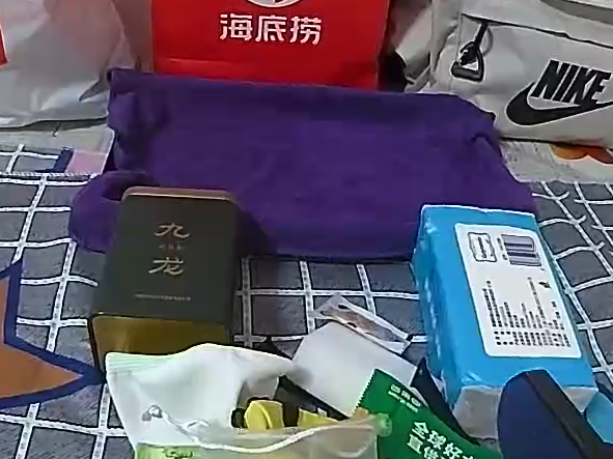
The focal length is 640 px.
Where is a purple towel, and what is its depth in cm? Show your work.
Location: (297, 164)
Opposite edges: (106, 160), (515, 177)
Apparent span = √((515 − 106)² + (177 − 160)²) = 409 px
Real span ≈ 34.5 cm
Depth = focal length × real span / apparent span = 640 × 34.5 / 409 = 54.0 cm
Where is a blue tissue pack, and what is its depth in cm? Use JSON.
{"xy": [504, 298], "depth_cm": 36.1}
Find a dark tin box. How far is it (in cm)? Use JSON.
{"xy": [167, 267], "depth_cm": 36.6}
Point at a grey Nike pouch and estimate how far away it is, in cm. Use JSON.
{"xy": [546, 65], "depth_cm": 58.2}
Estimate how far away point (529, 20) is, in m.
0.57
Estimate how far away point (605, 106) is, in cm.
59.9
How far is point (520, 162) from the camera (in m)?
0.60
